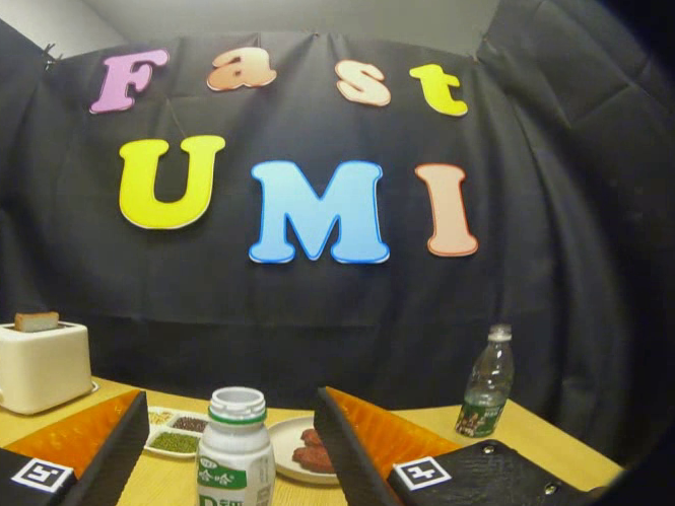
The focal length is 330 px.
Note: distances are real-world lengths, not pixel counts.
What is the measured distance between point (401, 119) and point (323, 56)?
1.146ft

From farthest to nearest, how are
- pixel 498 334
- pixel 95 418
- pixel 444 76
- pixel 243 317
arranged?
1. pixel 444 76
2. pixel 243 317
3. pixel 498 334
4. pixel 95 418

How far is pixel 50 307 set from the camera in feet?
2.232

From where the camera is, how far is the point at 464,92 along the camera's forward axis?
89.9cm

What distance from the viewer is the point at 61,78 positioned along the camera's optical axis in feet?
2.699

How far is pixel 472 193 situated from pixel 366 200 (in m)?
0.299

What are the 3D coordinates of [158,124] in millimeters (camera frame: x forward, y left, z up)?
(815, 498, 454)

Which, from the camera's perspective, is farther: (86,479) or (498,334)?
(498,334)

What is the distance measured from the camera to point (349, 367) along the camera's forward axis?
730 millimetres

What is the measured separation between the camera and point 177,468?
28.3 centimetres

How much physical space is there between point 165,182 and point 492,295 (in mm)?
912

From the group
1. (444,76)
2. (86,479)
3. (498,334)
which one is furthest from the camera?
(444,76)

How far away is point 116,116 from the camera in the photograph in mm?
813

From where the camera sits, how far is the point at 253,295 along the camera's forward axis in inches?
29.28

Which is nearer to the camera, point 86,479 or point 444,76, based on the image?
point 86,479

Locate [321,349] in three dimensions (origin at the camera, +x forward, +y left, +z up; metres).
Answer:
(0.734, 0.028, -0.250)

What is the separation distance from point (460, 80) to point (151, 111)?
3.282 ft

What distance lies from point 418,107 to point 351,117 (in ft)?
0.699

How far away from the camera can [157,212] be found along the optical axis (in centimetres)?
76.5

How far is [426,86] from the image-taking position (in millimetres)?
887

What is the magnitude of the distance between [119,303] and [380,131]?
2.854ft

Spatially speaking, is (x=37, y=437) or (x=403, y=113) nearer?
(x=37, y=437)

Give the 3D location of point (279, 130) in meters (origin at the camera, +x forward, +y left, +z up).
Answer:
(0.822, 0.135, 0.375)
